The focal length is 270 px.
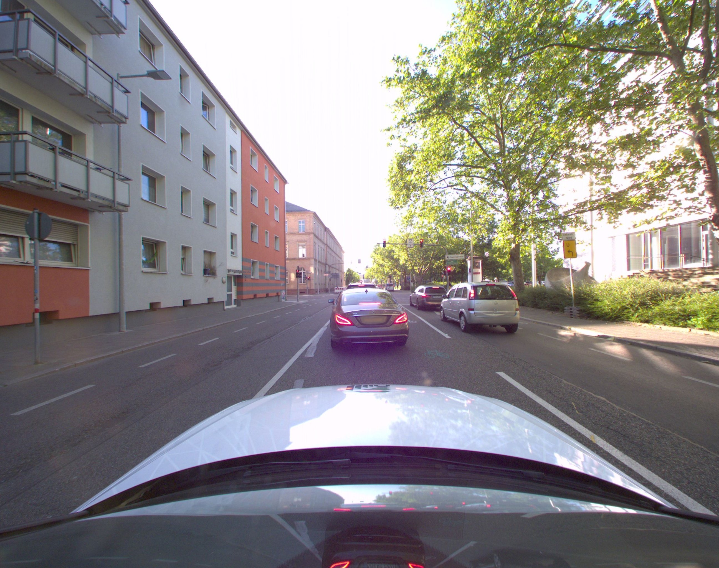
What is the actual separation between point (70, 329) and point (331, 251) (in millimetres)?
58301

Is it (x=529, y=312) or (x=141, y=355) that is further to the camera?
(x=529, y=312)

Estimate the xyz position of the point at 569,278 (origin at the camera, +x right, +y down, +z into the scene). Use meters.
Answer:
(10.24, -0.17, 13.42)

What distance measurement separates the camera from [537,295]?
14028 mm

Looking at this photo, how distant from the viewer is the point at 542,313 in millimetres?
12644

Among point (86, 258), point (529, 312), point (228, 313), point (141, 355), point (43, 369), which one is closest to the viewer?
point (43, 369)

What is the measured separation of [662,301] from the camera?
8.33 metres

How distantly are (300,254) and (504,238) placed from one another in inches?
1371

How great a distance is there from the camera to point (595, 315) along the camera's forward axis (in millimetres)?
10273

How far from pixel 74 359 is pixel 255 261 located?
50.4ft

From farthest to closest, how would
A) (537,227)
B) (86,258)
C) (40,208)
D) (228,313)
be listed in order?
(537,227) > (228,313) > (86,258) > (40,208)

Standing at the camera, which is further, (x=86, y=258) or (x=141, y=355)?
(x=86, y=258)

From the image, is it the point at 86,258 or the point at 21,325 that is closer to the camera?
the point at 21,325

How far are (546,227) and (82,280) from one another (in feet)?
73.8

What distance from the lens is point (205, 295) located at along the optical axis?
46.2 feet

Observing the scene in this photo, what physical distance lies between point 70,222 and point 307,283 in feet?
121

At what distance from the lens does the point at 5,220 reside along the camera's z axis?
6.56 m

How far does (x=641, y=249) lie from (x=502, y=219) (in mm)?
16544

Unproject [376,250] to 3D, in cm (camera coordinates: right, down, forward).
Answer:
(301, -815, 7043)

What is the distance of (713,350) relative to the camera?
5726mm

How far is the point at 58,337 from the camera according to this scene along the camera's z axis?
749 centimetres

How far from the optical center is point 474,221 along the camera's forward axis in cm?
2042

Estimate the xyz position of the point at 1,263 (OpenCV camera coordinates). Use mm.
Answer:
(-8430, -431, 6247)
